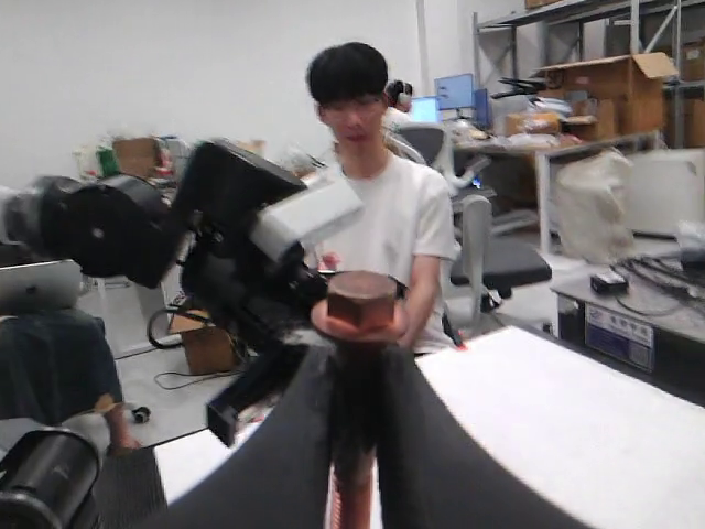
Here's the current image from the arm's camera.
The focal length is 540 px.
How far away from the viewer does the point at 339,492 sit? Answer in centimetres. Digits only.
11.7
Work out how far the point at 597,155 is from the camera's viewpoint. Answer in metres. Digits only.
3.293
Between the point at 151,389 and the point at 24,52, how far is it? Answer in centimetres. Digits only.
236.2
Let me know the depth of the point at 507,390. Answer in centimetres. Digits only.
72.6
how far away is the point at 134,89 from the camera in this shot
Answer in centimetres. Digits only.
361.5
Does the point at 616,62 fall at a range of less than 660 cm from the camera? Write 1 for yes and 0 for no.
1
